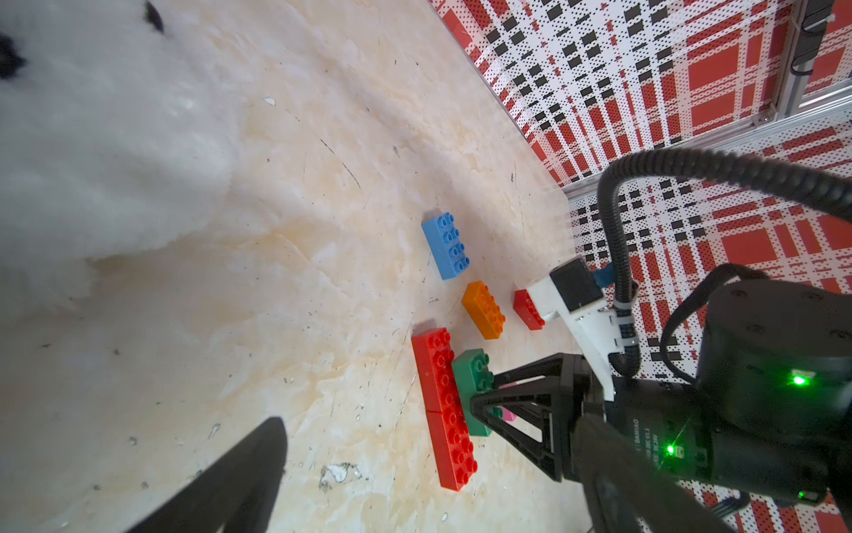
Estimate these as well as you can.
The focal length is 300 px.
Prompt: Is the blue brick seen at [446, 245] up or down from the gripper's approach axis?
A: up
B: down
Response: B

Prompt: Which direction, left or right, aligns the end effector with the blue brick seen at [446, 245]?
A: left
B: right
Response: B

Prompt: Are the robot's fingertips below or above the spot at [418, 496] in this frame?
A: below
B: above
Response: B

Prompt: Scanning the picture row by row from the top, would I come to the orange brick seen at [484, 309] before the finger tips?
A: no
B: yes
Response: B

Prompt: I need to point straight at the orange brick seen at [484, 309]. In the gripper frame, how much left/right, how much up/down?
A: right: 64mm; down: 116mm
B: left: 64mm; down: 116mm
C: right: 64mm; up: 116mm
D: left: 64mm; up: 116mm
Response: A

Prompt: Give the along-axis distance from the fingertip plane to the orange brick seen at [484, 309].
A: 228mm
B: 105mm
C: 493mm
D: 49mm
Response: A

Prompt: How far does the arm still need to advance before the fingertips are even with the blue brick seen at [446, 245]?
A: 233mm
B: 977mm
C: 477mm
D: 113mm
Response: A

